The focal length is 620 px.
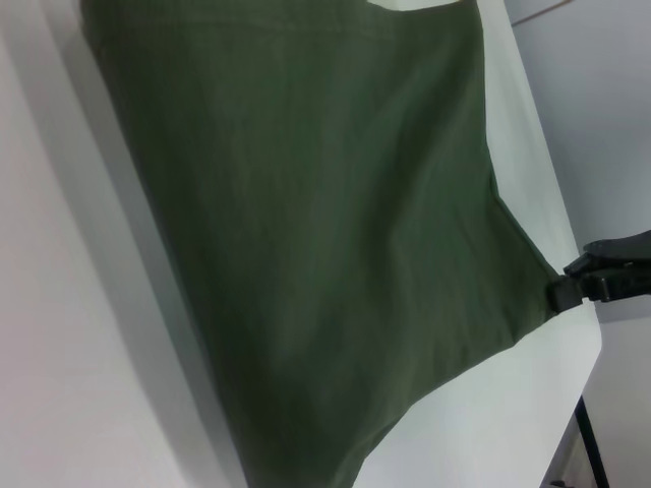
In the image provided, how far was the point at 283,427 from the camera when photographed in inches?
8.69

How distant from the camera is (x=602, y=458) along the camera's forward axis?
94.05 inches

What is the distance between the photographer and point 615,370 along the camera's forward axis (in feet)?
7.447

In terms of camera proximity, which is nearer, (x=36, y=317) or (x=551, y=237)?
(x=36, y=317)

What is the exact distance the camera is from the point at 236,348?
224 millimetres

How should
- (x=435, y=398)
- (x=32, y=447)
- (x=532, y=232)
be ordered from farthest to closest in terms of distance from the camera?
(x=532, y=232) → (x=435, y=398) → (x=32, y=447)

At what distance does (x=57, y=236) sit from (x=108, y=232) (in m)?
0.019

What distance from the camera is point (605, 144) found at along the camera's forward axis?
71.2cm

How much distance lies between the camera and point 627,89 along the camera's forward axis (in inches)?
27.04

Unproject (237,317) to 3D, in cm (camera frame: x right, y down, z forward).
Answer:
(-2.9, 2.5, 22.2)

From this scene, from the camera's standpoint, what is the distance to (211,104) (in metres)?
0.218

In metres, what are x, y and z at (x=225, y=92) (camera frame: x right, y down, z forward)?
(-0.033, -0.056, 0.223)

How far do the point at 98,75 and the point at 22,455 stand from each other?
134 mm

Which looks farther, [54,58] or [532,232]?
[532,232]

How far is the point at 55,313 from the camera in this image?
0.644 feet

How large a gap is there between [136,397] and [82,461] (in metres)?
0.027

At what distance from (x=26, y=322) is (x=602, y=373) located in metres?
2.438

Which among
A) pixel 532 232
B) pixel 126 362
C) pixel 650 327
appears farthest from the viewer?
pixel 650 327

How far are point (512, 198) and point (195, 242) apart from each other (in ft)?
1.375

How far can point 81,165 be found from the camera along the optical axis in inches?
8.52

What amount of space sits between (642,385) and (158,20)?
243.8 centimetres

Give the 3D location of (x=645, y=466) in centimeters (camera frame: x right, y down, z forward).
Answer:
(123.2, 82.8, 235.7)

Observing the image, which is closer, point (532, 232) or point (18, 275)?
point (18, 275)
